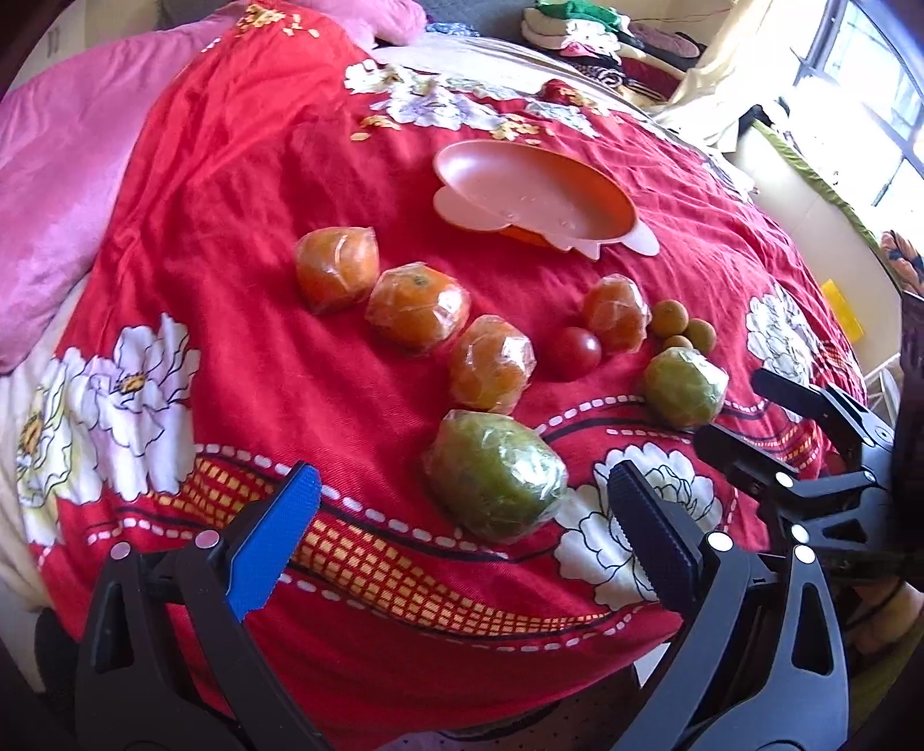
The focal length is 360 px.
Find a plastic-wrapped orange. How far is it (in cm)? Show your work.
Location: (418, 306)
Edge pixels: (376, 283), (457, 329)
Span in the image = sqrt((457 - 376)**2 + (329 - 283)**2) = 93 px
True span ~ 4.2 cm
Depth = focal length * true span / span in the image = 360 * 4.2 / 93 = 16.3 cm
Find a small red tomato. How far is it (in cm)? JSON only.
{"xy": [576, 350], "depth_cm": 16.7}
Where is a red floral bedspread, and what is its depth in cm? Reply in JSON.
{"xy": [194, 376], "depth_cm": 12.4}
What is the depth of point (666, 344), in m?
0.191
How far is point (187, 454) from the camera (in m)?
0.114
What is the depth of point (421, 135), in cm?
26.7
